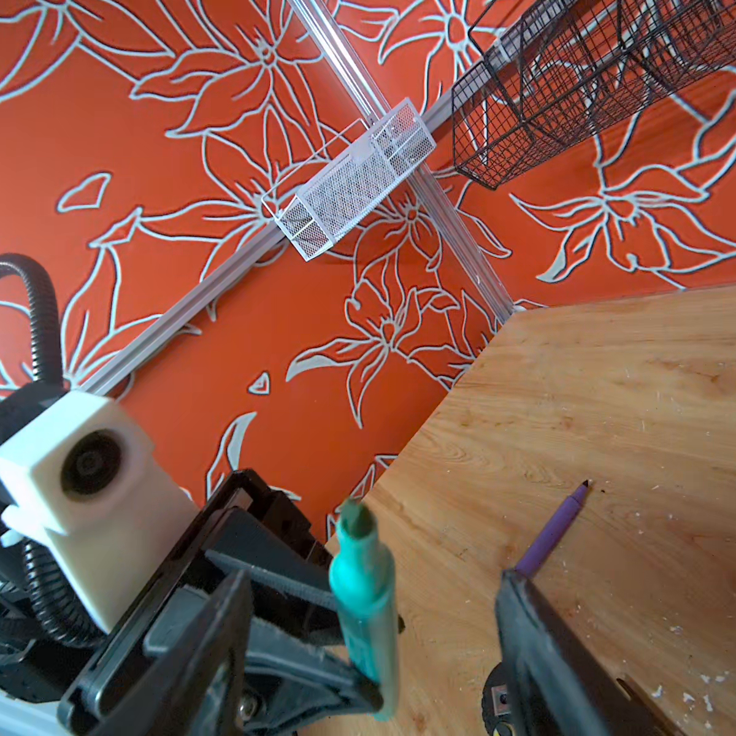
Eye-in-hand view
What's the remaining forward stroke to the purple pen near (558, 525)? In centimeters, please. Round it. Digits only. 24
Give the sideways, vertical and forward/back distances from the fingertips to the green pen near (362, 576). In centimeters, please. Round it. Digits only. Use signs: + is right and down and forward. [0, -1, 0]
To get my fingers lined up with the purple pen near (558, 525), which way and how far do I move sideways? In centimeters, please. Round it. Digits only. Count right as positive. 19
